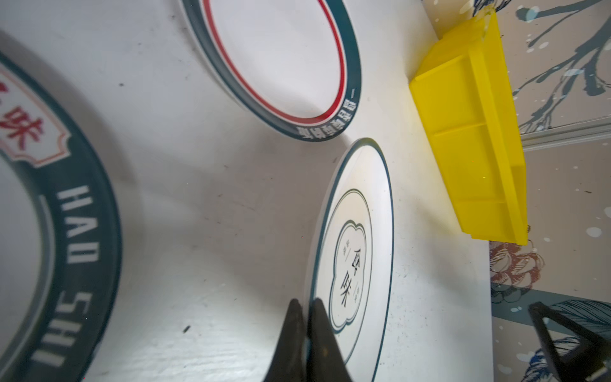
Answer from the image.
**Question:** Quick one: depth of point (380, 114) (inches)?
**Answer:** 11.3 in

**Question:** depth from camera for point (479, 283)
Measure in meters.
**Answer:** 0.520 m

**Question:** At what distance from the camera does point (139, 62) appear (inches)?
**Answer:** 4.6 in

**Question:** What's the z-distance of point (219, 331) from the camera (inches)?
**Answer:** 5.1 in

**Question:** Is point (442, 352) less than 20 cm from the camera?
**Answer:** no

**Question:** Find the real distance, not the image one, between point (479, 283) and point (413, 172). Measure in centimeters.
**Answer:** 39.1 cm

